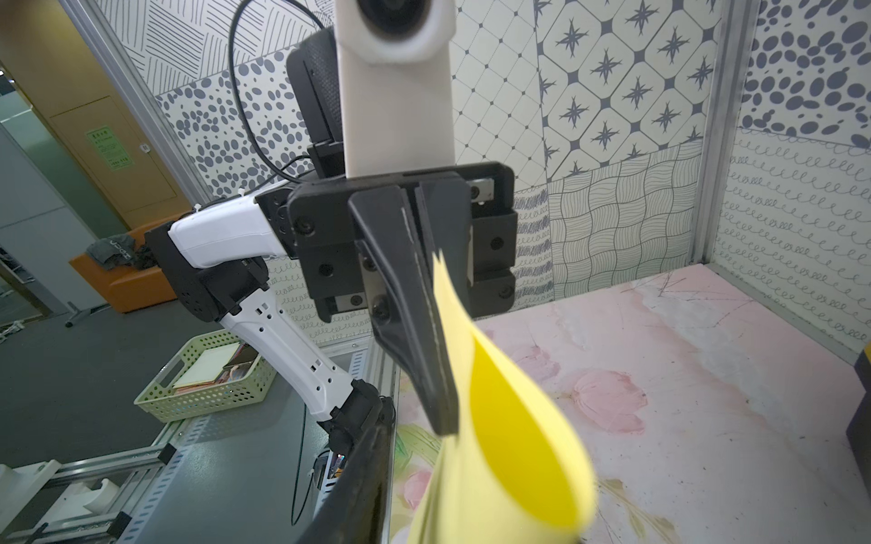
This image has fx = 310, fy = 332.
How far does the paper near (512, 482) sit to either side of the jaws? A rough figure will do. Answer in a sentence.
Laterally, the paper near (512, 482) lies away from the gripper tips by 1 centimeter to the right.
